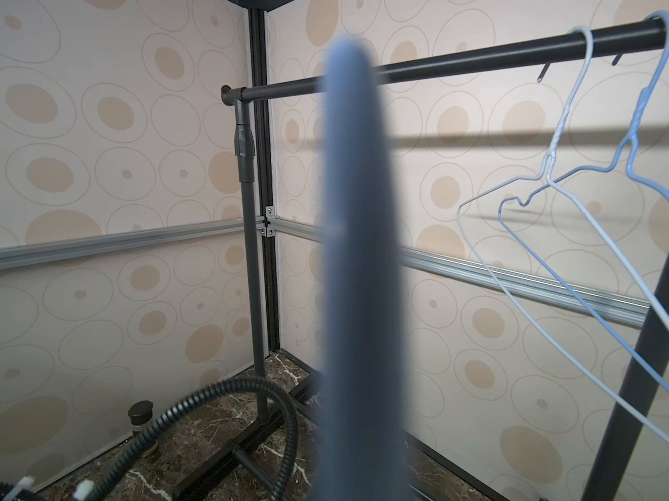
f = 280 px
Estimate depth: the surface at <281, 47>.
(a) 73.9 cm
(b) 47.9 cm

(a)

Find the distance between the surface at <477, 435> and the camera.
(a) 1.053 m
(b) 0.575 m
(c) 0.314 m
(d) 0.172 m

(b)

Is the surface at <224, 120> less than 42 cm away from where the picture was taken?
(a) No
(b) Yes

(a)

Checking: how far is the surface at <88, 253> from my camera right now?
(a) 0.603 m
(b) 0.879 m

(a)

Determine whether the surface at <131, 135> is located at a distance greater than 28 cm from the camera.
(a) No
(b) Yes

(b)

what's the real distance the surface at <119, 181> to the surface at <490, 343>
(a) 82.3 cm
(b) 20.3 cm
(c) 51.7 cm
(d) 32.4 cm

(a)

